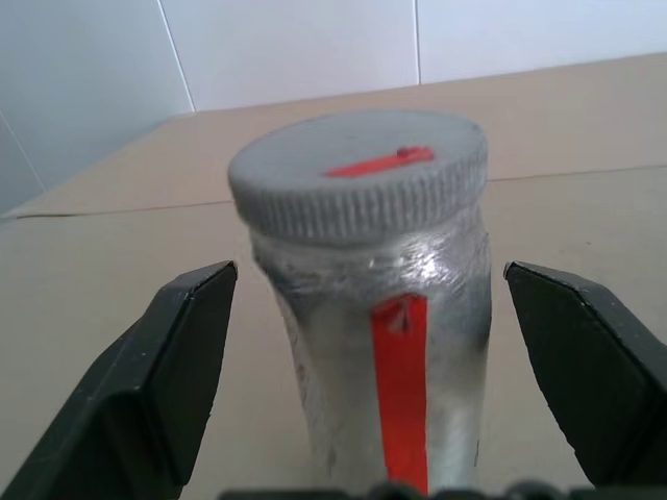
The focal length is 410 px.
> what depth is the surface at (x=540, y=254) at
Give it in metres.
0.218 m
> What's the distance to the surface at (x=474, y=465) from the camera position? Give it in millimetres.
94 mm
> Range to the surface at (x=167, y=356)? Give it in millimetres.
63 mm
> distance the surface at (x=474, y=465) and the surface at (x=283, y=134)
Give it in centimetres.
8.6 cm
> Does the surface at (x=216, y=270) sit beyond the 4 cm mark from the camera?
yes
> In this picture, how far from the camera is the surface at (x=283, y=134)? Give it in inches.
3.4 in
